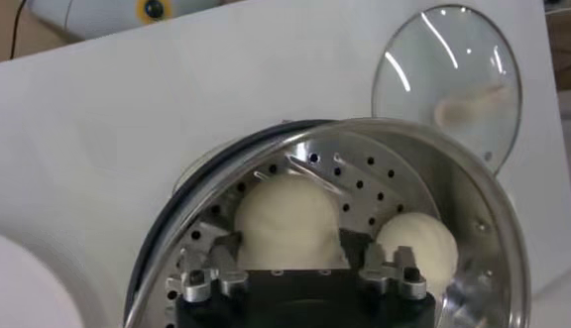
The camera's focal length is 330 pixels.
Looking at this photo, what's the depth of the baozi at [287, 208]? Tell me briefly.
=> Somewhere near 9.3in.
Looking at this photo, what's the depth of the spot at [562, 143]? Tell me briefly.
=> Somewhere near 23.7in.
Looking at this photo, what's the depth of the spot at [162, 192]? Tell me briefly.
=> Somewhere near 14.4in.
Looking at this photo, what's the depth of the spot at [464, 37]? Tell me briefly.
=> Somewhere near 19.6in.
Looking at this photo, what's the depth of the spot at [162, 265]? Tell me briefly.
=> Somewhere near 6.3in.
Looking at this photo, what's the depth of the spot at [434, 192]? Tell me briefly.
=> Somewhere near 12.1in.
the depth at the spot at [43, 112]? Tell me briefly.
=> Maybe 12.6in.
